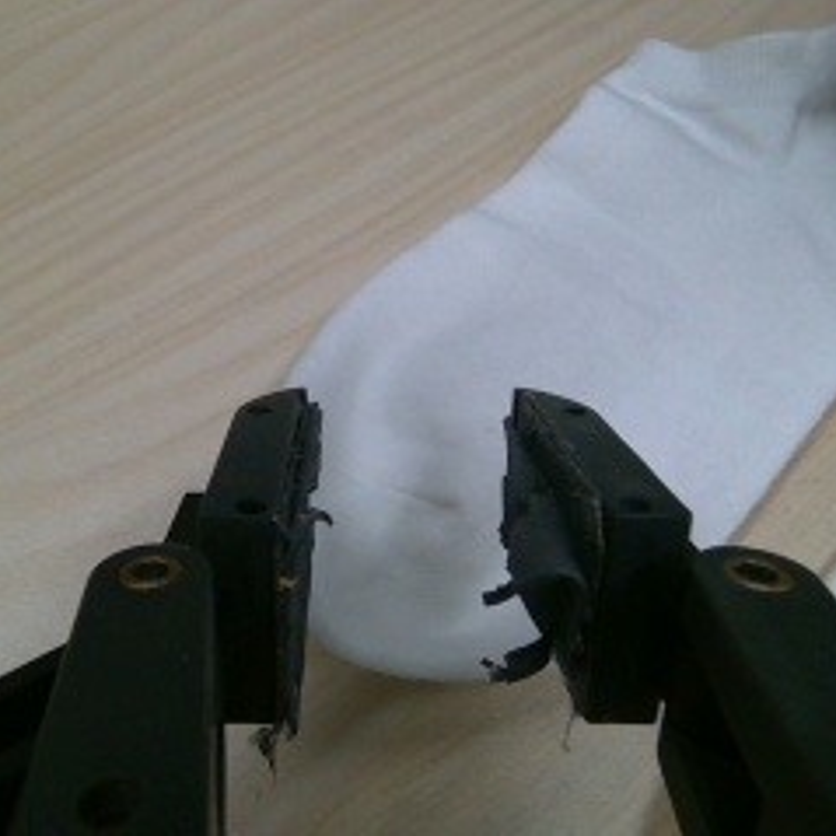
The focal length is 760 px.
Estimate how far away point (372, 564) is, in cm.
10.9
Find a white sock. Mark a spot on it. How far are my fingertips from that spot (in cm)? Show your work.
Where the fingertips would meet: pixel (415, 460), depth ≈ 11.2 cm
White sock: pixel (736, 218), depth ≈ 17.0 cm
Forward = object depth − fingertip depth = 17.0 − 11.2 = 5.8 cm
Right of the fingertips ≈ 7.8 cm
Down from the fingertips ≈ -5.1 cm
Straight-line distance = √(forward² + right² + down²) = √(5.8² + 7.8² + (-5.1)²) = 11.0 cm
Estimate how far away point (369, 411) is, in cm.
13.8
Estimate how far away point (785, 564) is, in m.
0.070
